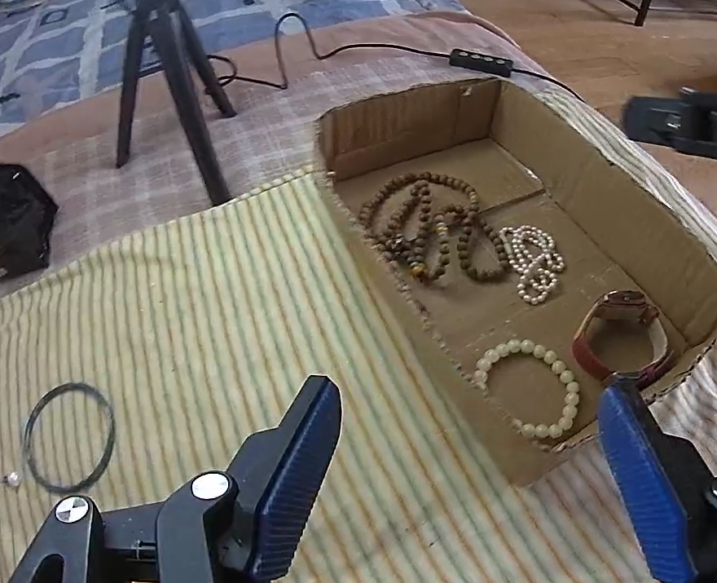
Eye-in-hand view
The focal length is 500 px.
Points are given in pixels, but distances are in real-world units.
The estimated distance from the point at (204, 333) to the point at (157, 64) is 42.0 cm.
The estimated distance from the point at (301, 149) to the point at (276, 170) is 3.0 cm.
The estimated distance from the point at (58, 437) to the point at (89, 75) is 49.2 cm.
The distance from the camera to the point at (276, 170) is 39.5 cm.
